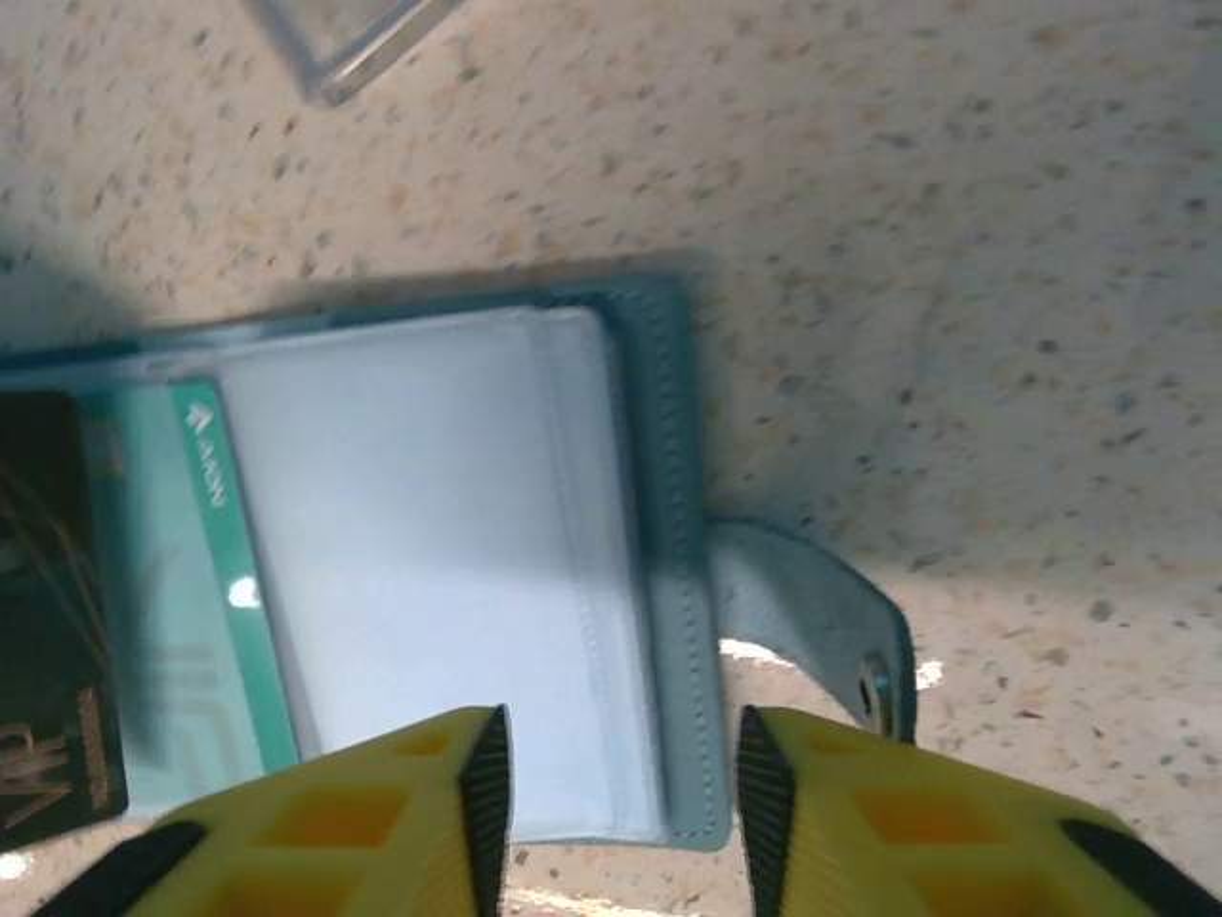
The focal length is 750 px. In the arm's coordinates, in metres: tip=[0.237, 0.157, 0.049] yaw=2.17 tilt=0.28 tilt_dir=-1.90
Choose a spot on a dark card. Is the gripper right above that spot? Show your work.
Dark card: pixel (42, 593)
Going straight down, the gripper lands at: (663, 608)
Offset right in the image ≈ -0.107 m
Offset up in the image ≈ 0.004 m
Image right, in the arm's axes = (cos(yaw), sin(yaw)) = (cos(2.17), sin(2.17)) = (-0.564, 0.826)
Image up, in the arm's axes = (-sin(yaw), cos(yaw)) = (-0.826, -0.564)
Move = offset right × image right + offset up × image up = -0.107 × (-0.564, 0.826) + 0.004 × (-0.826, -0.564) = (0.057, -0.091) m
New position = tip + move = (0.237, 0.157) + (0.057, -0.091) = (0.294, 0.066) m
Distance to move = √(0.057² + (-0.091)²) = 0.107 m
Lined up (within 0.02 m)? 0.107 ≥ 0.02, so no
